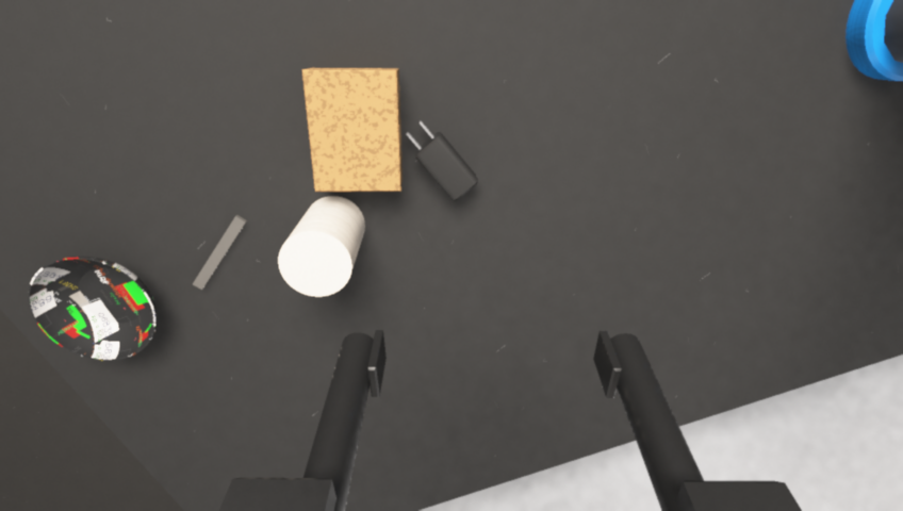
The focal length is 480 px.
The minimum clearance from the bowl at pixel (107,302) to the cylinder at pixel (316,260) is 13.1 centimeters.
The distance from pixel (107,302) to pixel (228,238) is 12.7 centimeters.
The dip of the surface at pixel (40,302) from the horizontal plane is 63°.
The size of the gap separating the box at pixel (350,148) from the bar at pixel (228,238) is 7.4 centimeters.
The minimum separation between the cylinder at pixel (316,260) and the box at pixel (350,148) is 1.3 centimeters.
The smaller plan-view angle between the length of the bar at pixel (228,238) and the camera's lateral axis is 52°.
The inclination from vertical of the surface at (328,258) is 90°.
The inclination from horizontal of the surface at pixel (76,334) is 54°.
